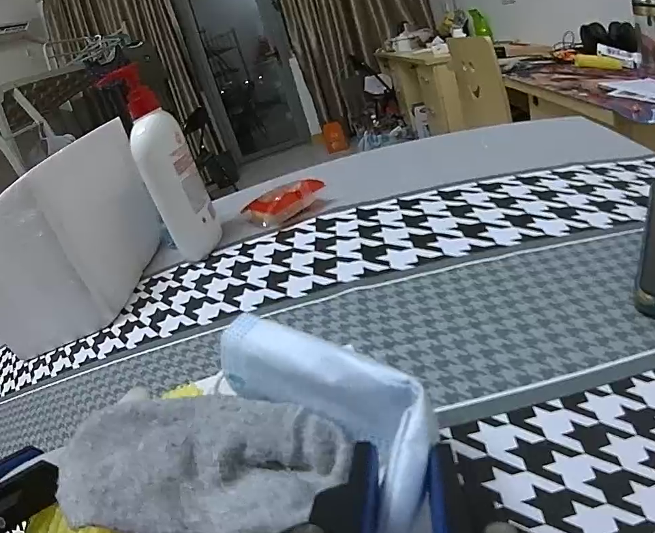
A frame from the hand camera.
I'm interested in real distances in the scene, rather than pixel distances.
If I drew a straight line from pixel column 452, row 185 to pixel column 231, row 7, how long would it be? No need to be exact. About 387 centimetres
Where along the depth axis is pixel column 419, row 259, counting from the camera? No need to be exact. About 26 centimetres
Camera-to-pixel column 231, row 7 range? No need to be exact. About 325 centimetres
Pixel column 114, row 91 is how far from the camera? No need to be exact. About 334 centimetres
Any idea how far pixel column 253, row 390 is from pixel column 114, row 91? No need to be exact. About 416 centimetres
What's the range from the camera to pixel column 97, row 278? No need to be exact. About 33 centimetres
How far is it from pixel column 97, row 278 over to pixel column 419, row 259? No need to be exact. About 27 centimetres
What depth does the camera see pixel column 253, row 390 at? No need to be exact. About 15 centimetres
